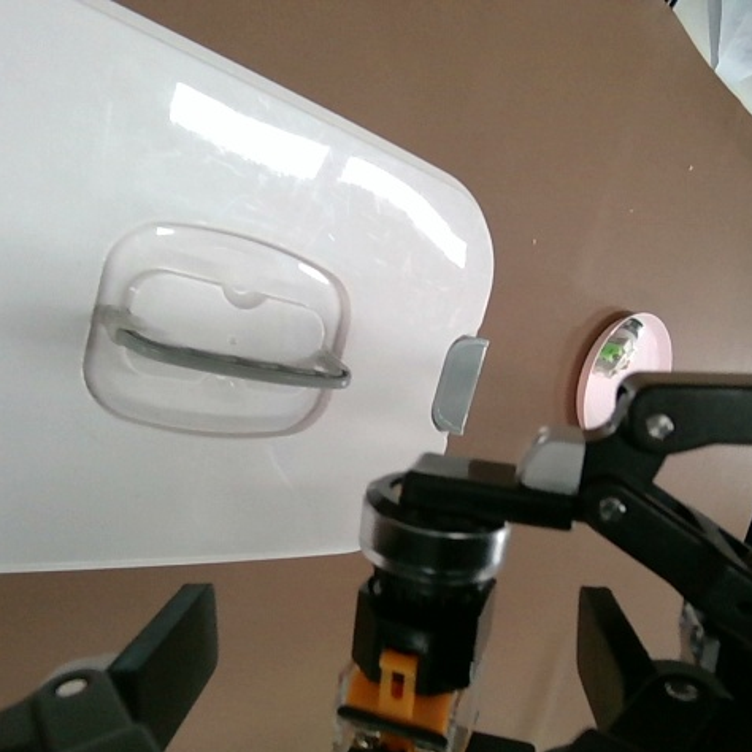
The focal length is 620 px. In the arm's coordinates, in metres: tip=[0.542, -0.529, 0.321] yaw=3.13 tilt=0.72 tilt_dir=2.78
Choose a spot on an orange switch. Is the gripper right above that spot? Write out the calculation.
Orange switch: pixel (425, 610)
Where the gripper would land: (182, 434)
Offset right in the picture ≈ 0.011 m
Offset up in the picture ≈ -0.004 m
Picture right, in the arm's axes = (cos(yaw), sin(yaw)) = (cos(3.13), sin(3.13)) = (-1.000, 0.012)
Picture up, in the arm's axes = (-sin(yaw), cos(yaw)) = (-0.012, -1.000)
Move = offset right × picture right + offset up × picture up = 0.011 × (-1.000, 0.012) + (-0.004) × (-0.012, -1.000) = (-0.011, 0.004) m
New position = tip + move = (0.542, -0.529) + (-0.011, 0.004) = (0.531, -0.525) m
Length of the move = √((-0.011)² + 0.004²) = 0.012 m
Lined up (within 0.02 m)? 0.012 < 0.02, so yes
